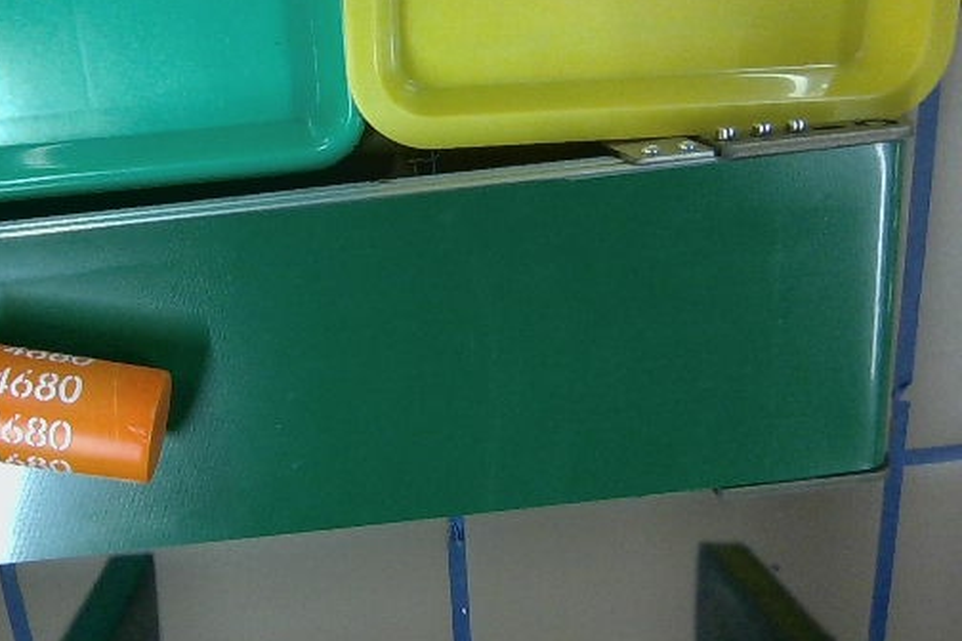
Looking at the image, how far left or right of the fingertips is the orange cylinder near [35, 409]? left 13.8 centimetres
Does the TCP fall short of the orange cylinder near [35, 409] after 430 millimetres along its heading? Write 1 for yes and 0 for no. 0
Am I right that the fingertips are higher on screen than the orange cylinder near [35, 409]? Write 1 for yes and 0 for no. 0
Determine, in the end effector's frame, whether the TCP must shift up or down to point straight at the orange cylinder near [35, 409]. down
